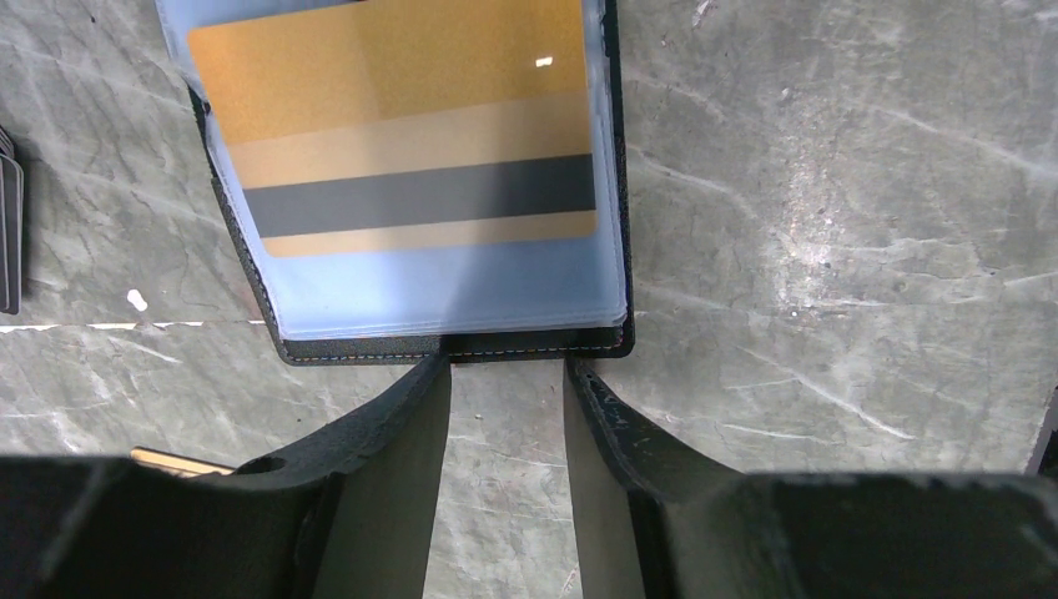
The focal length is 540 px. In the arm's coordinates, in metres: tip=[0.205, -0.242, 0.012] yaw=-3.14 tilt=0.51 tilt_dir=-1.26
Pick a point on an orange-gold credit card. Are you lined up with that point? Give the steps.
Orange-gold credit card: at (402, 112)
Spot straight below the gripper: (505, 365)
Gap right in the image ≈ -0.021 m
Gap up in the image ≈ 0.066 m
Image right, in the arm's axes = (cos(yaw), sin(yaw)) = (cos(-3.14), sin(-3.14)) = (-1.000, -0.002)
Image up, in the arm's axes = (-sin(yaw), cos(yaw)) = (0.002, -1.000)
Move = gap right × image right + gap up × image up = -0.021 × (-1.000, -0.002) + 0.066 × (0.002, -1.000) = (0.021, -0.066) m
New position = tip + move = (0.205, -0.242) + (0.021, -0.066) = (0.226, -0.308) m
Length of the move = √(0.021² + (-0.066)²) = 0.069 m
Lined up (within 0.02 m)? 0.069 ≥ 0.02, so no
